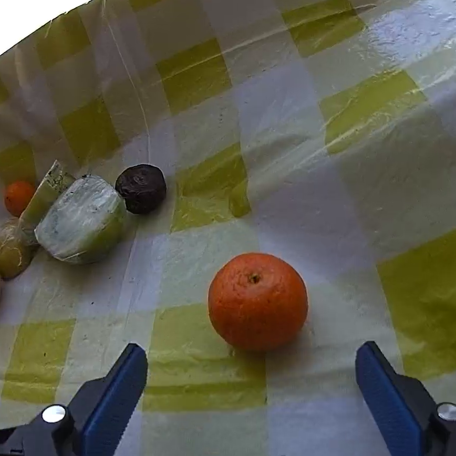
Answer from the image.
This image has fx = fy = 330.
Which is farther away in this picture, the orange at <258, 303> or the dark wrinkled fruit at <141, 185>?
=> The dark wrinkled fruit.
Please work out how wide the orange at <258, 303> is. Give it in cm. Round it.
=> Approx. 4 cm.
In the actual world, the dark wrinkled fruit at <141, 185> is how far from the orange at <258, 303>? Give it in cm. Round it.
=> Approx. 14 cm.
